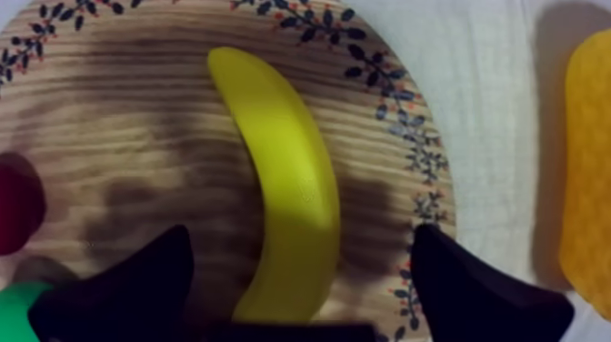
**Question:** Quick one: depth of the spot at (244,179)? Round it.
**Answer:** It's about 0.16 m away.

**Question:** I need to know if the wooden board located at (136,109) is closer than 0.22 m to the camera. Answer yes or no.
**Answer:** Yes.

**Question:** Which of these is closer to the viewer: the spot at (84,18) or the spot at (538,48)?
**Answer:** Closer: the spot at (84,18)

